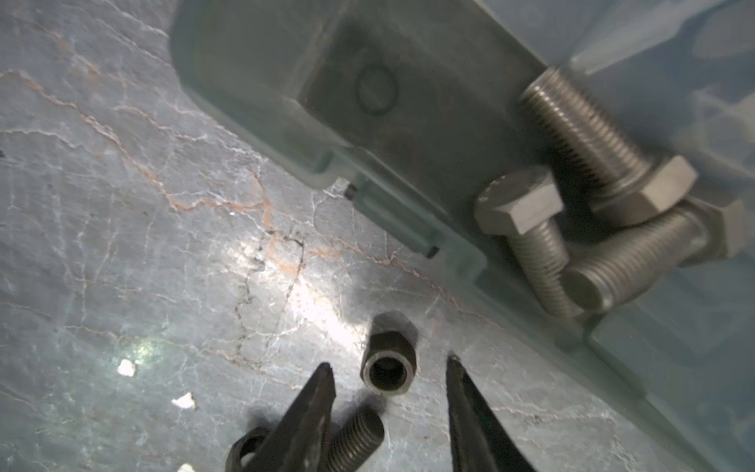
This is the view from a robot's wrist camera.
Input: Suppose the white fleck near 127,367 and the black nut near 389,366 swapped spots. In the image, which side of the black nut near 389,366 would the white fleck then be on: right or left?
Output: right
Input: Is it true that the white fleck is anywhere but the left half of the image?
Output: no
